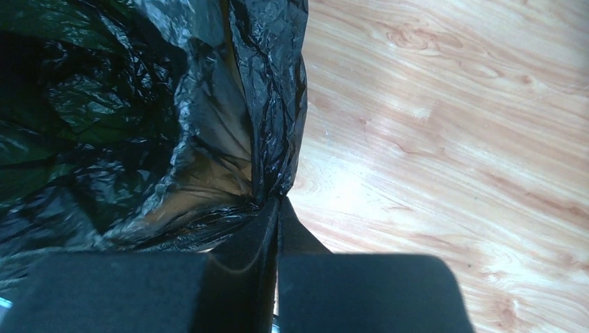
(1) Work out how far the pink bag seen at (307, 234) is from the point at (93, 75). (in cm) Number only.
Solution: no pink bag in this image
